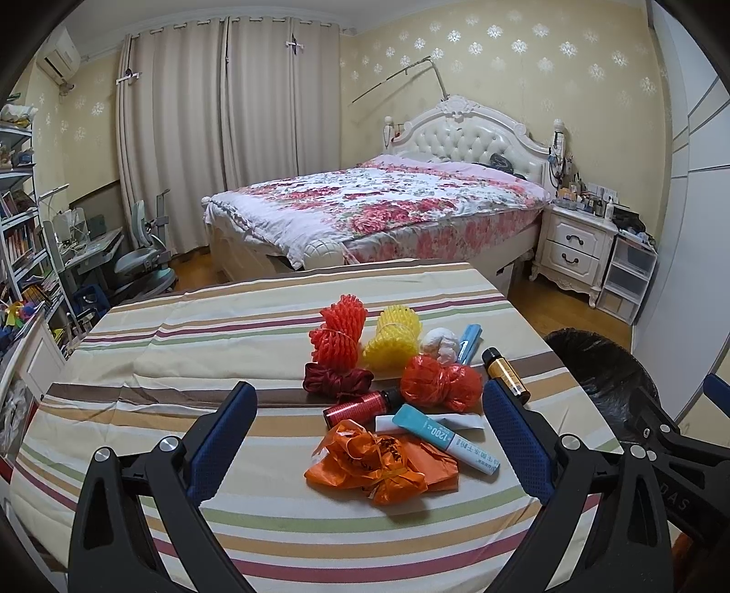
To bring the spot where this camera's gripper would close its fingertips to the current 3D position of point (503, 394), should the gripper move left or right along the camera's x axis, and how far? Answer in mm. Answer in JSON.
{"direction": "right", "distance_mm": 52}

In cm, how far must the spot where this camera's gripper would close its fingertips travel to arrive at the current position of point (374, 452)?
8.1

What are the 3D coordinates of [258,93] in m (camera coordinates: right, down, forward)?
(-1.131, -2.183, 2.079)

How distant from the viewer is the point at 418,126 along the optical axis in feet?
7.71

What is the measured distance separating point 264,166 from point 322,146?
2.502 feet

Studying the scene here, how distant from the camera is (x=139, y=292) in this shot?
170.7 centimetres

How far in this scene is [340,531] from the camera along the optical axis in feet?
0.50

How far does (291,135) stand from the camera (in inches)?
100.45

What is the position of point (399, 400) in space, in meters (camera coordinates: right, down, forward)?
(0.028, 0.084, 0.238)

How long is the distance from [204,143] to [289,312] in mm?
2708

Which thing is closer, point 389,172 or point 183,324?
point 183,324

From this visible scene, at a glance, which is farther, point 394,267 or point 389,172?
point 389,172

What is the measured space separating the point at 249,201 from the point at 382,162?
166.0 cm

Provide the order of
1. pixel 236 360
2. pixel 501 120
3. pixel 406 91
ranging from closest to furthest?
1. pixel 236 360
2. pixel 501 120
3. pixel 406 91

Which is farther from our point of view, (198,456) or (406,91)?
(406,91)

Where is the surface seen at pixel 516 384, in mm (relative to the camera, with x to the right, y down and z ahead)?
(138, 73, 229)

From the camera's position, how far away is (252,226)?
0.87 m

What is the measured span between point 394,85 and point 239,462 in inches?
132.77

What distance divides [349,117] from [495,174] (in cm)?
225.6

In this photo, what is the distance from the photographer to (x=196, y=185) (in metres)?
2.17

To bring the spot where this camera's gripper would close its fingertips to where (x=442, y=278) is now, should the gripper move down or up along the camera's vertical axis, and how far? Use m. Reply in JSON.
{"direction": "up", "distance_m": 0.081}

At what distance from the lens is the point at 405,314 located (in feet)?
0.97

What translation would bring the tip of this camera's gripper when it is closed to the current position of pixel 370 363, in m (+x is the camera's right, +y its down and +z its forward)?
(0.002, 0.023, 0.150)

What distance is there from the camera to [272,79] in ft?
6.84

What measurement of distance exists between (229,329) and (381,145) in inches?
123.85

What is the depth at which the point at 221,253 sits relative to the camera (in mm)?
1835

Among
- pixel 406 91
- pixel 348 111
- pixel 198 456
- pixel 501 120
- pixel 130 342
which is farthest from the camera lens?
pixel 348 111
